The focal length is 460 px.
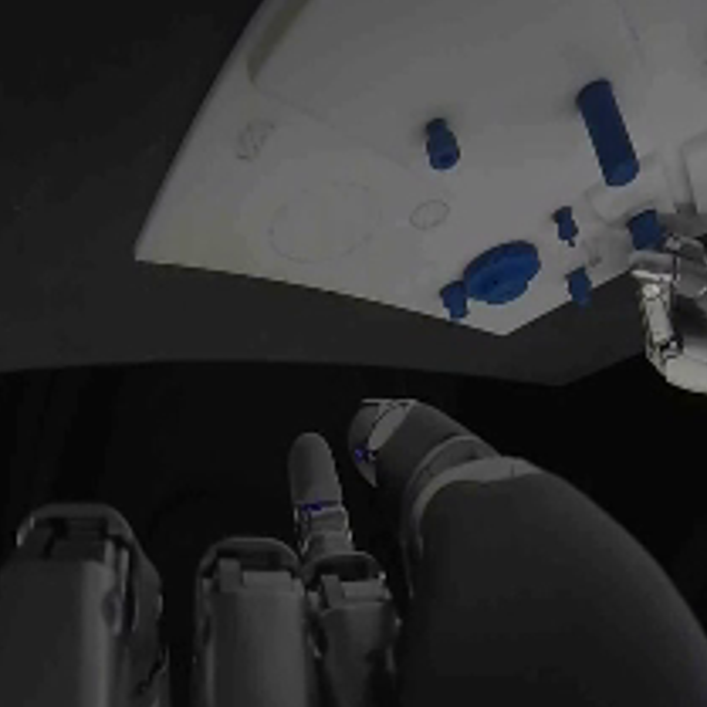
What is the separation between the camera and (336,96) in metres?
0.170

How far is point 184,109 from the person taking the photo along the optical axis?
0.180 m

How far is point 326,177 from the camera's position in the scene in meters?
0.229

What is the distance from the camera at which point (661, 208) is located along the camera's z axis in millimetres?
290

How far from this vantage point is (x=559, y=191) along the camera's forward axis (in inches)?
10.82

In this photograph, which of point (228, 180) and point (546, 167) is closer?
point (228, 180)

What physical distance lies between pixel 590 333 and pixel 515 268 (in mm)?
332

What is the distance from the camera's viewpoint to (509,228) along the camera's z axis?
11.96 inches

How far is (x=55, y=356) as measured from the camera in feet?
0.943

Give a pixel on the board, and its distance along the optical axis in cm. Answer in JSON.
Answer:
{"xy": [505, 25], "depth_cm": 15.2}

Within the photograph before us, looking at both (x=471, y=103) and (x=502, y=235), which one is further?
(x=502, y=235)

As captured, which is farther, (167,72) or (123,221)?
(123,221)

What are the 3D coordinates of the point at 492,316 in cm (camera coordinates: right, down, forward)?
(13.7, -3.3, 44.7)

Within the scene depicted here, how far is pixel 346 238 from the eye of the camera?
0.277 metres

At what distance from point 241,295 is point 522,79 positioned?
0.206 m

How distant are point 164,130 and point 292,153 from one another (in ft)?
0.186

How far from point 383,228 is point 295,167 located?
75 mm

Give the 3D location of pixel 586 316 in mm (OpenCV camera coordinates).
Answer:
(283, -49, 520)
